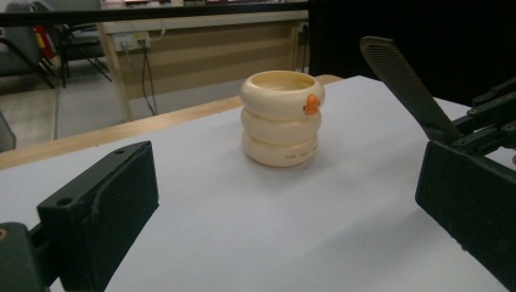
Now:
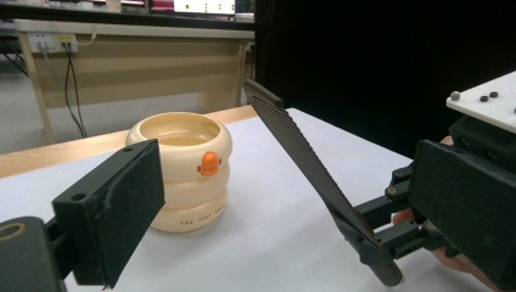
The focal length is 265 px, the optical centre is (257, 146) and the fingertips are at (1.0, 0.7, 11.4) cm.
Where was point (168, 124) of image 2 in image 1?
[267, 81]
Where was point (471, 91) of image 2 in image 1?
out of view
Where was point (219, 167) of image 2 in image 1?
[318, 109]
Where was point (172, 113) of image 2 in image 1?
[270, 72]
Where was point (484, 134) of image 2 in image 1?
out of view
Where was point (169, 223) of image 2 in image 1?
[276, 157]
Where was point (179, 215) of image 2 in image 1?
[284, 151]
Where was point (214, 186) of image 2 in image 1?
[312, 128]
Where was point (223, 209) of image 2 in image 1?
[315, 151]
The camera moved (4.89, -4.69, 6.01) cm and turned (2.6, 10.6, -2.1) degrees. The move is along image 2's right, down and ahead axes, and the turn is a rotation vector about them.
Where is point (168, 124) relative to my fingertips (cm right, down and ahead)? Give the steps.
Same point in image 1: (267, 81)
Lens distortion: small
With the camera's turn undone = (267, 81) rotated by (-2.6, -10.6, 2.1) degrees = (220, 93)
Parallax in x = 220 − 168 = 52 px
Pixels from centre = 220 − 257 = -37 px
Depth = (focal length × move right − pixels from centre × move ahead) ÷ parallax = (265 × 4.89 − (-37) × 6.01) ÷ 52 = (1295.85 − (-222.37)) ÷ 52 = 1518.22 ÷ 52 = 29.2 cm
Right of the camera = (x − centre x) × depth ÷ focal length = (168 − 257) × 29.2 ÷ 265 = -9.8 cm
Down from the camera = (y − centre y) × depth ÷ focal length = (124 − 146) × 29.2 ÷ 265 = -2.4 cm
From the fingertips = (right, down, depth) − fingertips = (-9.8, -2.4, 29.2) − (1.0, 0.7, 11.4) = (-10.8, -3.1, 17.8) cm
Would the fingertips close on that exact spot? no
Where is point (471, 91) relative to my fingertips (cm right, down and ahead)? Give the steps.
Same point in image 1: out of view, so can't triangulate
Depth by eye ≈ 17.9 cm
Right of the camera = (x − centre x) × depth ÷ focal length = (471 − 257) × 17.9 ÷ 265 = 14.5 cm
Down from the camera = (y − centre y) × depth ÷ focal length = (91 − 146) × 17.9 ÷ 265 = -3.7 cm
From the fingertips = (right, down, depth) − fingertips = (14.5, -3.7, 17.9) − (1.0, 0.7, 11.4) = (13.5, -4.4, 6.5) cm
Would the fingertips close on that exact spot? no
